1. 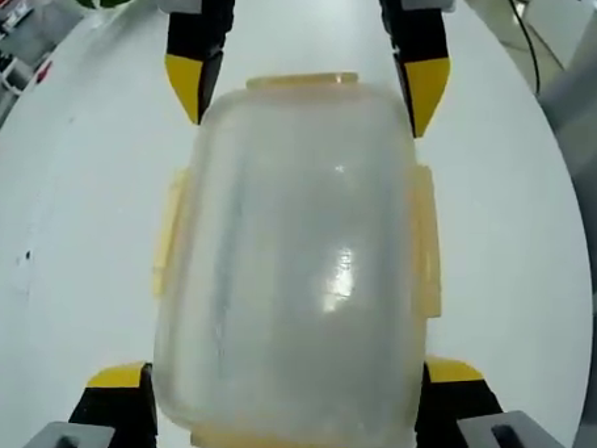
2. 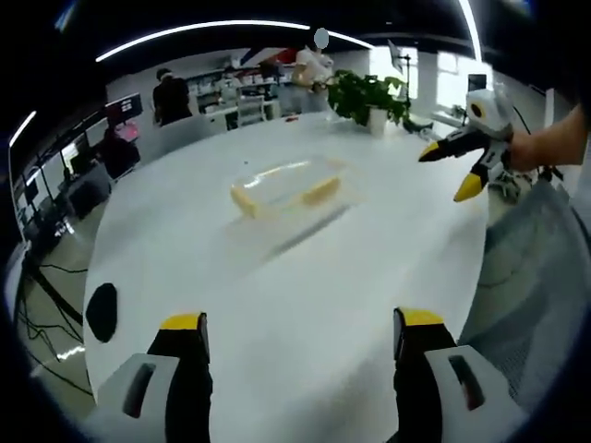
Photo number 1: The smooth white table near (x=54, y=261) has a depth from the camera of 20.5 centimeters.
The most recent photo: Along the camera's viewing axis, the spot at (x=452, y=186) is 38.1 centimeters out.
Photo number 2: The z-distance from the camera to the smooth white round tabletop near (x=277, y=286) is 21.9 centimeters.
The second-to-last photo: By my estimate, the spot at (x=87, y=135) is 26.4 centimeters from the camera.
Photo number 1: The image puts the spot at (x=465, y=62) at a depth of 22.5 centimeters.
